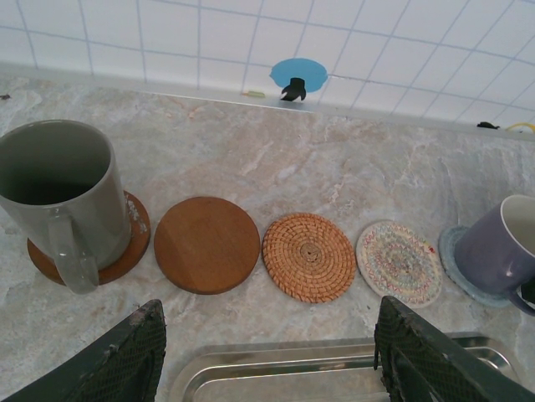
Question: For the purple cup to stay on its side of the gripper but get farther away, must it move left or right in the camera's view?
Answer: Right

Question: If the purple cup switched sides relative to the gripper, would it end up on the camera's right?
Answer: No

